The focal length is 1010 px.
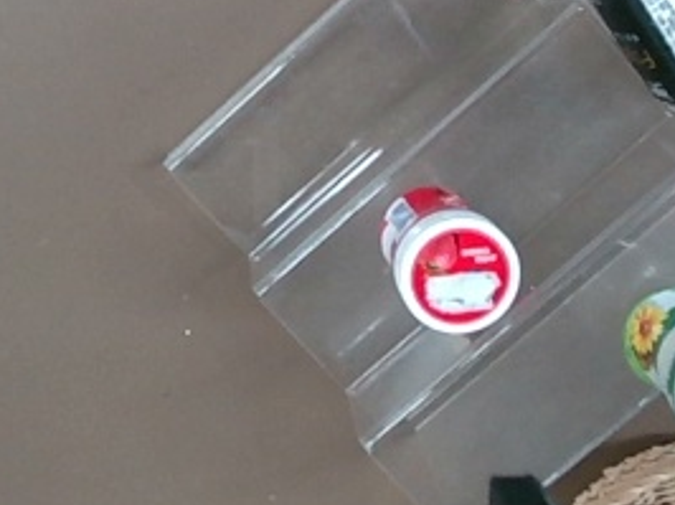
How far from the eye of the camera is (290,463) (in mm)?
642

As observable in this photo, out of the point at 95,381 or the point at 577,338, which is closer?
the point at 577,338

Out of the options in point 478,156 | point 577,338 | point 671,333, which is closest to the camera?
point 671,333

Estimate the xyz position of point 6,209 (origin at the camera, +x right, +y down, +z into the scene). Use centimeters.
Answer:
(-19.8, -2.5, 59.3)

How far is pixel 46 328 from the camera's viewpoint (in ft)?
2.01

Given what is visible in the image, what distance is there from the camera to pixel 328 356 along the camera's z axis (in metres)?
0.61

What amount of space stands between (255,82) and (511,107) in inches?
5.94

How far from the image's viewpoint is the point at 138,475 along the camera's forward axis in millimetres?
640

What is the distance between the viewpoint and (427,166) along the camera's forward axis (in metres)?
0.59

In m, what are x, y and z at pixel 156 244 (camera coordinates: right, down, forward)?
(-0.109, -0.005, 0.603)

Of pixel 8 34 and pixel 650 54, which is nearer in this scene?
pixel 650 54

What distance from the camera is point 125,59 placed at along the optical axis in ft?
1.88

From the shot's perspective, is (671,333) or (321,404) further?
(321,404)

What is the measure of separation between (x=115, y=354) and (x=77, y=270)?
5.7 cm

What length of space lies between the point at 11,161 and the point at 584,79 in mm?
342

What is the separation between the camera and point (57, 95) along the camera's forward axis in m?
0.58

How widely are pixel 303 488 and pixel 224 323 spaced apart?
0.12 meters

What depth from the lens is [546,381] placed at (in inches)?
21.87

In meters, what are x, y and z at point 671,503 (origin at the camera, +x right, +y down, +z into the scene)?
(0.196, 0.146, 0.633)

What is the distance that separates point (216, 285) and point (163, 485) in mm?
134

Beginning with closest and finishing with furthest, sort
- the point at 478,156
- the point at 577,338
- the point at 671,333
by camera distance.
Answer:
the point at 671,333, the point at 577,338, the point at 478,156

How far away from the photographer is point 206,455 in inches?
25.15

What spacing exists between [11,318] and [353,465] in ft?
0.75
